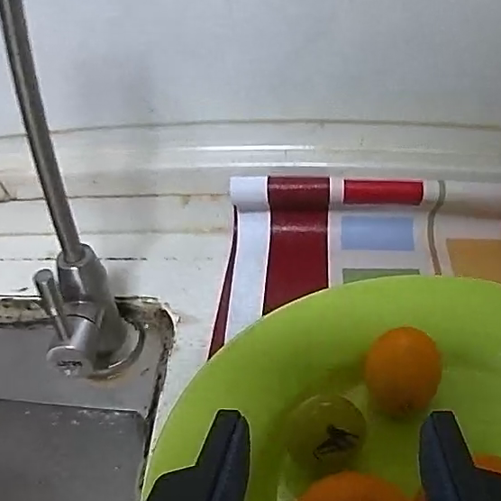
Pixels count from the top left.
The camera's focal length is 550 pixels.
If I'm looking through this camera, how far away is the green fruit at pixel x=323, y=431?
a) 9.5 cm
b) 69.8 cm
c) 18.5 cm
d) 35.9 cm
c) 18.5 cm
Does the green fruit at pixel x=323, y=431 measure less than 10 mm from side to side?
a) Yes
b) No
b) No
